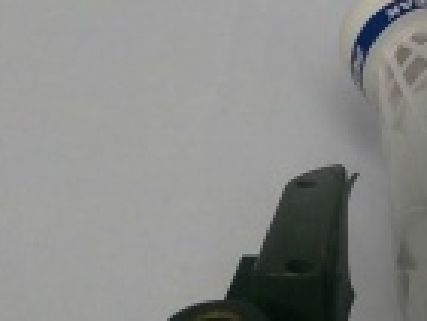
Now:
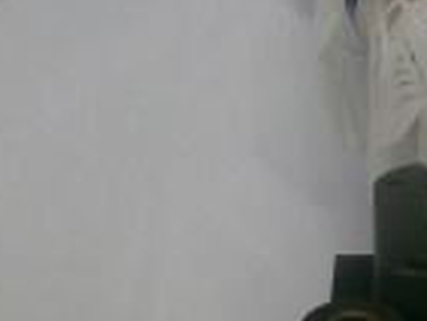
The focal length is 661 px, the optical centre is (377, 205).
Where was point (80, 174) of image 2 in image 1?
out of view
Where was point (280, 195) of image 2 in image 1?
out of view
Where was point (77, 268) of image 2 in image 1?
[181, 4]
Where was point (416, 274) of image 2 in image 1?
on the gripper
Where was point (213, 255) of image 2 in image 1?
out of view
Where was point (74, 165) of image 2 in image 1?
out of view
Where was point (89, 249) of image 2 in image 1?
out of view
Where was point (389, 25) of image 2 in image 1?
out of view
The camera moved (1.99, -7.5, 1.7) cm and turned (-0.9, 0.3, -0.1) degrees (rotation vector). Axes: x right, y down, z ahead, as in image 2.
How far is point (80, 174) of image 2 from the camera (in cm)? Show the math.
Same point in image 1: out of view, so can't triangulate
Estimated depth ≈ 17.6 cm
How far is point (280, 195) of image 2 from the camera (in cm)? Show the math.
Same point in image 1: out of view, so can't triangulate
Estimated depth ≈ 16.2 cm
